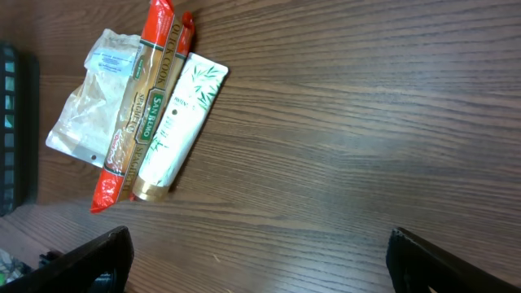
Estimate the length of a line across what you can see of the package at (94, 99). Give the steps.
True size ≈ 21.3 cm
Edge pixels: (72, 155), (120, 35)
Size in pixels = √((120 − 72)² + (155 − 35)²) = 129 px
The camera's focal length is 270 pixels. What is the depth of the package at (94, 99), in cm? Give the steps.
Distance from the camera = focal length × true size ÷ size in pixels = 270 × 21.3 ÷ 129 = 44.6 cm
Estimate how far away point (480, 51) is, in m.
0.242
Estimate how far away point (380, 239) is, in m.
0.281
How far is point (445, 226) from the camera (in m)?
0.256
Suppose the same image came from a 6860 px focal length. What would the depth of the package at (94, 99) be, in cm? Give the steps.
Distance from the camera = focal length × true size ÷ size in pixels = 6860 × 21.3 ÷ 129 = 1132.7 cm
